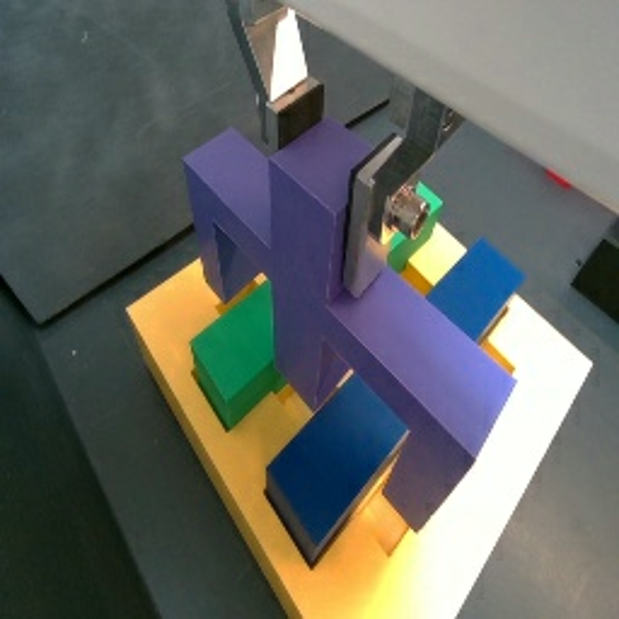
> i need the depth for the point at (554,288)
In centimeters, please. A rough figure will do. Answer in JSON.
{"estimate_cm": 37}
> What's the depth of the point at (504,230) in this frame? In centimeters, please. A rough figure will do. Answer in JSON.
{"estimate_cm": 40}
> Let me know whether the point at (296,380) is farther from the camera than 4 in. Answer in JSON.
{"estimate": true}
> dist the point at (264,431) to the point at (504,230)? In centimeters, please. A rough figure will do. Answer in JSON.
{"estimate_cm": 32}
